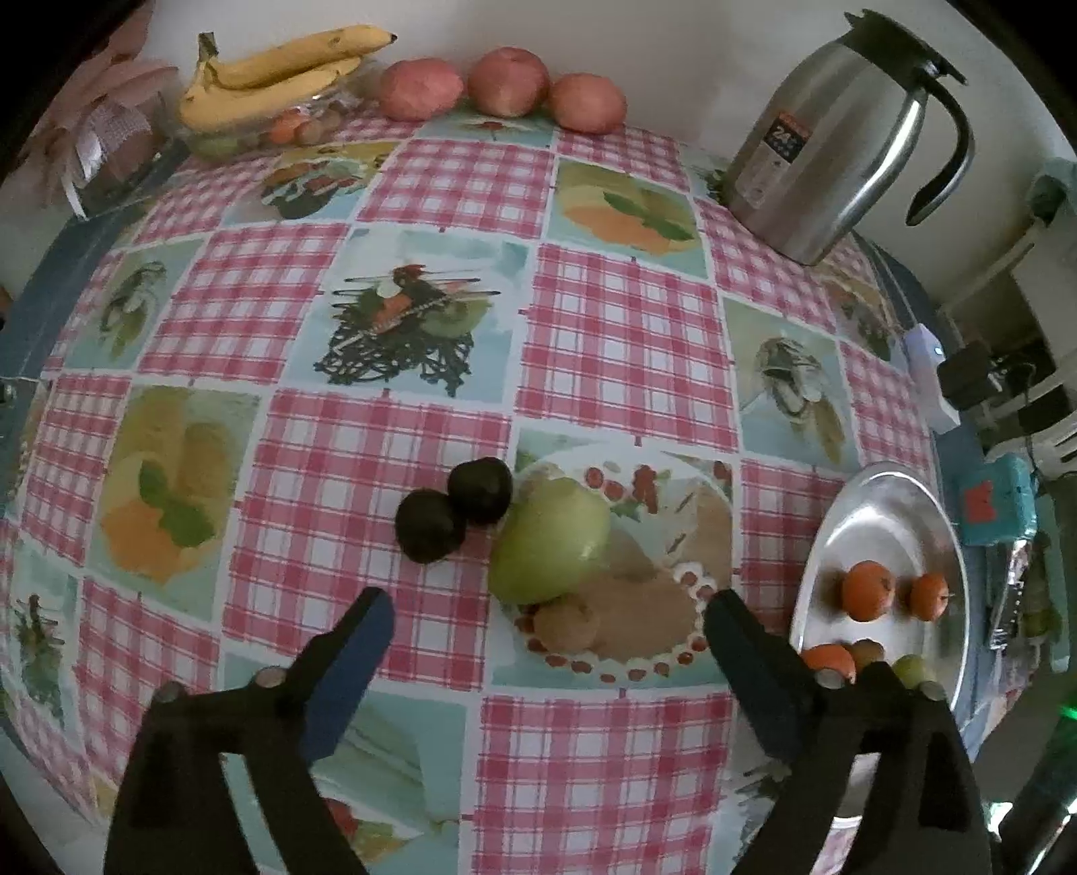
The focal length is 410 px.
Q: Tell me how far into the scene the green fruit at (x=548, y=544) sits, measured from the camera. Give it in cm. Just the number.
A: 14.3
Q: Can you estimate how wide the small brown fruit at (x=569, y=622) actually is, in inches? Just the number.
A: 1.0
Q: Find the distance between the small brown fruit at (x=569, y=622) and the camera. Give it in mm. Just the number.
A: 148
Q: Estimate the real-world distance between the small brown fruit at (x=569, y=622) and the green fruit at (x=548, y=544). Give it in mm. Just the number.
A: 32
